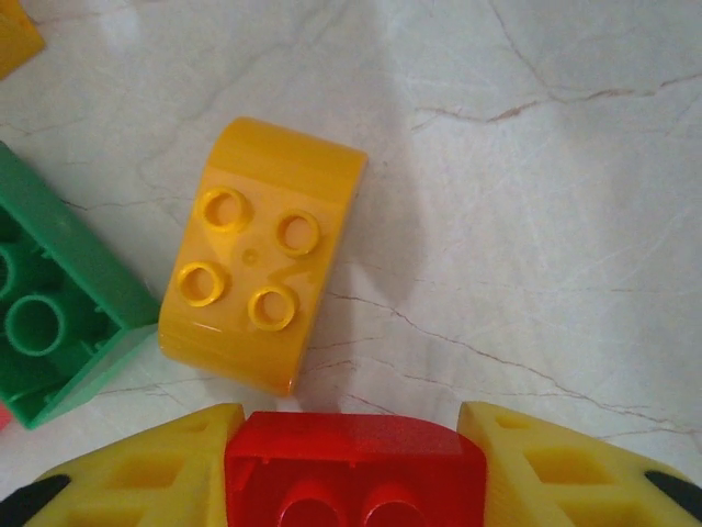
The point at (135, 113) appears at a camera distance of 111 millimetres.
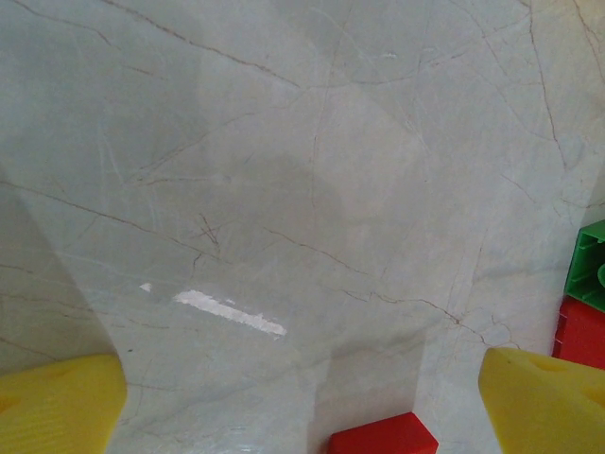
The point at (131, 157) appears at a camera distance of 75 millimetres.
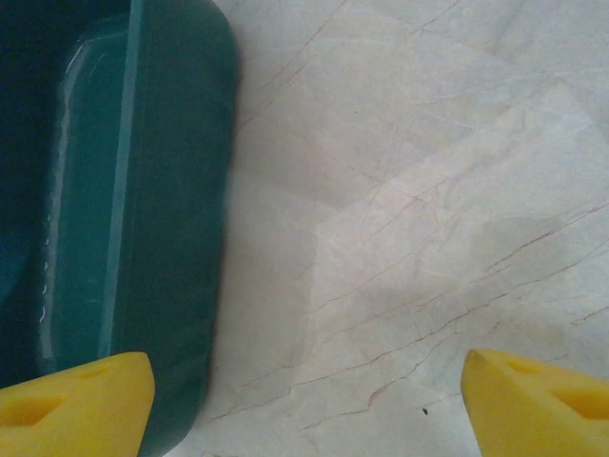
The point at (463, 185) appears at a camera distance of 128 millimetres.
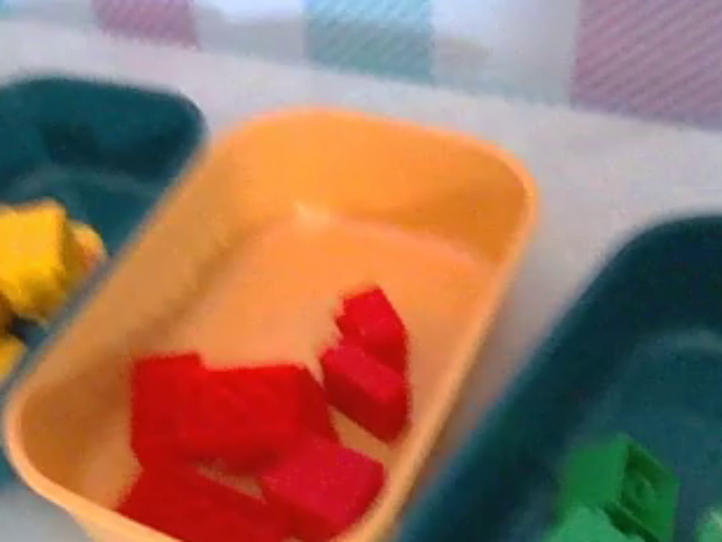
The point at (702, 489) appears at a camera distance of 379 millimetres.
